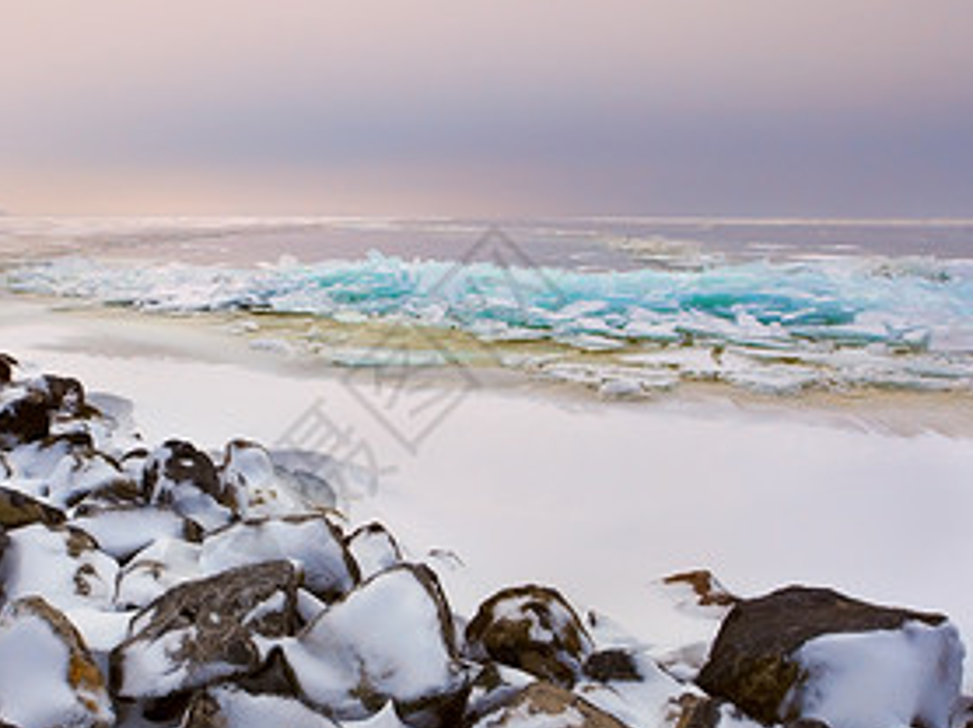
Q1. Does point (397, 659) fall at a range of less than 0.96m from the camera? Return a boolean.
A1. False

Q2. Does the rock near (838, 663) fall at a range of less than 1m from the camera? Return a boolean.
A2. False

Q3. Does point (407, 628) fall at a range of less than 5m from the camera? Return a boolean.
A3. True

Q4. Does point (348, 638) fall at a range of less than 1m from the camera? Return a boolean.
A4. False

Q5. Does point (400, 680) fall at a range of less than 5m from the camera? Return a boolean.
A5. True

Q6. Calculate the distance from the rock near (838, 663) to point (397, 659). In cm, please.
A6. I get 103.0cm.

